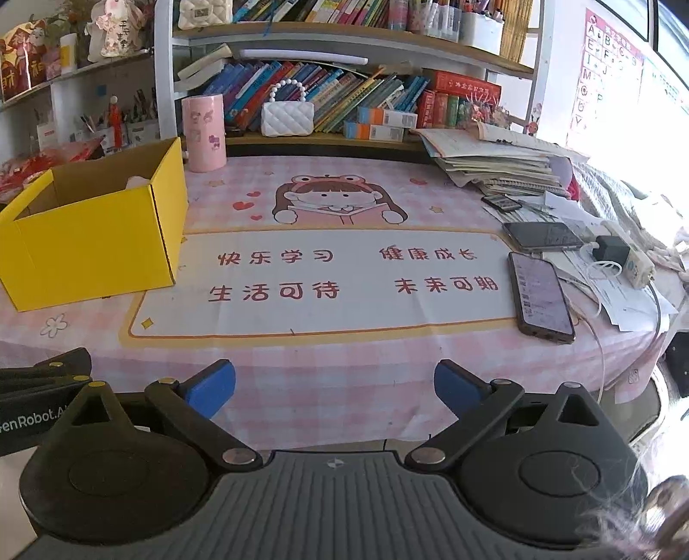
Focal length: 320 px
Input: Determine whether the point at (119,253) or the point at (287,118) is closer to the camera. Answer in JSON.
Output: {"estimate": "point at (119,253)"}
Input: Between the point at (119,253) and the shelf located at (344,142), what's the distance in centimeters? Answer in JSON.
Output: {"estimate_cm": 60.5}
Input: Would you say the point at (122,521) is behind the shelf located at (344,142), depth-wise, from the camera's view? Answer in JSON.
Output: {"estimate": false}
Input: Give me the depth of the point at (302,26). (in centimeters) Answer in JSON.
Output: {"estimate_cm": 54.6}
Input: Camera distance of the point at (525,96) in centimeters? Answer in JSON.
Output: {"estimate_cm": 74.6}
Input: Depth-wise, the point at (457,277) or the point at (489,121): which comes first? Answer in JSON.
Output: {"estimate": "point at (457,277)"}
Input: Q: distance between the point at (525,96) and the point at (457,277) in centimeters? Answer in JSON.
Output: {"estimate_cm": 82.7}
